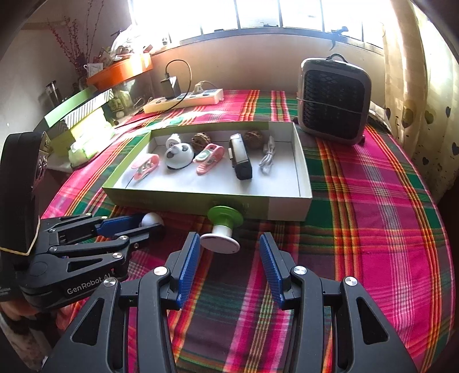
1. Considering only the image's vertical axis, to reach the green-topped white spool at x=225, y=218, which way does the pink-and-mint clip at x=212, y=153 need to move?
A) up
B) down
B)
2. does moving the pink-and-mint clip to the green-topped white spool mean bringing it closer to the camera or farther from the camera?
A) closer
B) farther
A)
